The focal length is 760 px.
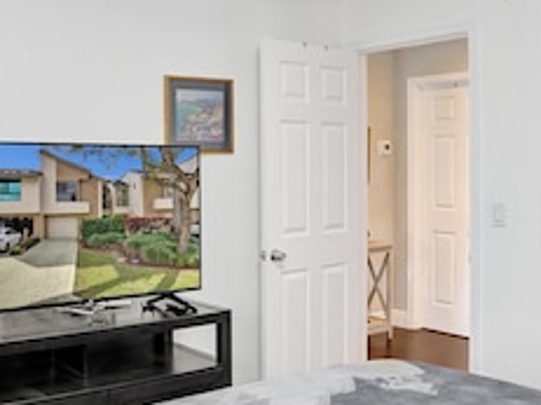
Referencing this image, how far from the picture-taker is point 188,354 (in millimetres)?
3358

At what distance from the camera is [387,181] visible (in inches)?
252

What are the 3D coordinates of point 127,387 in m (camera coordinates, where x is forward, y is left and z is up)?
(2.91, 0.56, -0.71)

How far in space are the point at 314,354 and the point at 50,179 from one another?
1.92 metres

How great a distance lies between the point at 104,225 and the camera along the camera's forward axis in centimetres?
307

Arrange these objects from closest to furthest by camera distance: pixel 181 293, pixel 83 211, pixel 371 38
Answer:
pixel 83 211 → pixel 181 293 → pixel 371 38

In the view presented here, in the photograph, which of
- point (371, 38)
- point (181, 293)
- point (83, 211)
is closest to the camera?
point (83, 211)

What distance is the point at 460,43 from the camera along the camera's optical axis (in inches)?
235

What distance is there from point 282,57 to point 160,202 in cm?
121

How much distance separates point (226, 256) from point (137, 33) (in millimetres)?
1235

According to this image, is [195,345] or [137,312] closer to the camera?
[137,312]

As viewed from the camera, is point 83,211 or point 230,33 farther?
point 230,33

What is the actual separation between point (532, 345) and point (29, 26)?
8.91ft

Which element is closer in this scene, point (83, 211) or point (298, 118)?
point (83, 211)

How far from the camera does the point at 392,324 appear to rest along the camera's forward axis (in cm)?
630

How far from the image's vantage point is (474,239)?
3.89 m

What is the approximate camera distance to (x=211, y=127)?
3.95 metres

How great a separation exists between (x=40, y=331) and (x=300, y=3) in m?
2.43

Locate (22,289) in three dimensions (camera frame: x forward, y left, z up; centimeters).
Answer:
(285, 96, -33)

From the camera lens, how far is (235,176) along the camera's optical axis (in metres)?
4.06

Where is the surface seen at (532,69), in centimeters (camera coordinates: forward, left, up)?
(365, -119, 62)

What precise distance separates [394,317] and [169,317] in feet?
11.8

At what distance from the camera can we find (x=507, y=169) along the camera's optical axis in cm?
377
